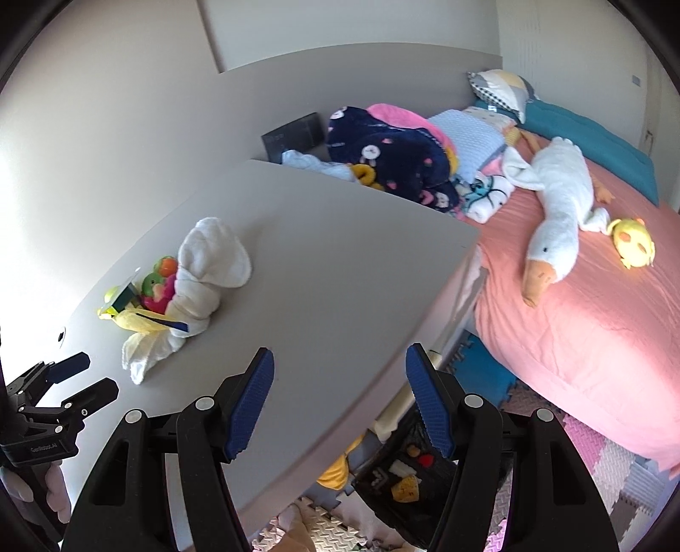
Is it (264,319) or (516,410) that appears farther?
(516,410)

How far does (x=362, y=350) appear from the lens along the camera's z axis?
0.200 meters

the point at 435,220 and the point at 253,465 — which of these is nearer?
the point at 253,465

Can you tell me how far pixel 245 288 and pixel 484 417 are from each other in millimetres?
248

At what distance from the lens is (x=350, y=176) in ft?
1.418

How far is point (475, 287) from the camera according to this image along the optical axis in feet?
1.910

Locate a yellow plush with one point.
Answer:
(633,243)

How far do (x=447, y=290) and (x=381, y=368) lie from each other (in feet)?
0.329

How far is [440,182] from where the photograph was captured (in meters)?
0.475

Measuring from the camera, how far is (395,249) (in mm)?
260

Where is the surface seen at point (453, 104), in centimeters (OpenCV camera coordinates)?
(60.3, -96.2, 103.8)

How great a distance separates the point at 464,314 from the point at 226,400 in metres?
0.581

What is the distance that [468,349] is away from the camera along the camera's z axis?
0.902 meters

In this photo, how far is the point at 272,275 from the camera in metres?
0.268

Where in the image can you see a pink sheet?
(573, 322)

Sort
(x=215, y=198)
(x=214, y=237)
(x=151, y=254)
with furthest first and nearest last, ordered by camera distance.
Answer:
1. (x=215, y=198)
2. (x=151, y=254)
3. (x=214, y=237)

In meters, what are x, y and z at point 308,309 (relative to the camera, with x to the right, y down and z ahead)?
(-0.028, 0.021, 0.233)

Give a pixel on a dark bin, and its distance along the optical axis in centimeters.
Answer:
[399, 471], 65.3 centimeters

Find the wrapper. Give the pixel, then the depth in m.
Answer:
[140,320], 0.185 m

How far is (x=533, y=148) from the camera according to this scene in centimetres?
88.1

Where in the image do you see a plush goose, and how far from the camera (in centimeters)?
(556, 212), 52.1 centimeters

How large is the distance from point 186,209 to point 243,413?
47.2cm
